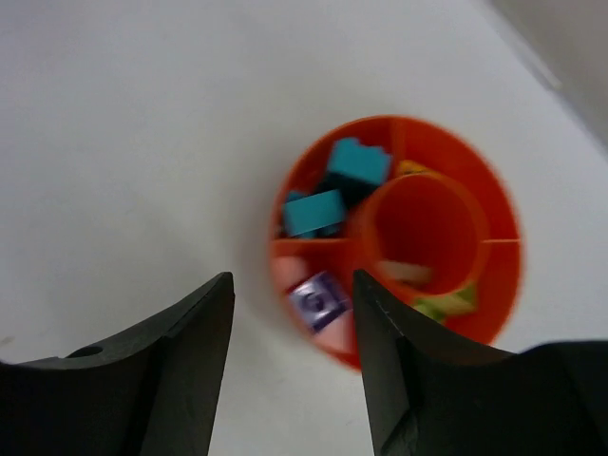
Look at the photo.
If we only count the gripper's forward direction, how far is the purple brick at [319, 299] from the fingertips?
A) 0.012 m B) 0.024 m C) 0.046 m
Answer: B
Give the horizontal offset in the image from the fingertips to the purple brick at [319, 299].
Answer: Right 0.013 m
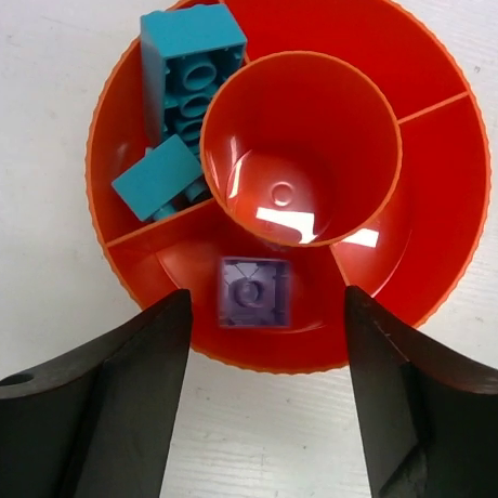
If we only count the gripper's forward direction, how far is the round orange dish at [408, 257] from the fingertips?
A) 0.022 m B) 0.039 m
Answer: B
Give the horizontal offset in the image from the fingertips to the round orange dish at [408, 257].
A) left 0.063 m B) right 0.063 m
Answer: B
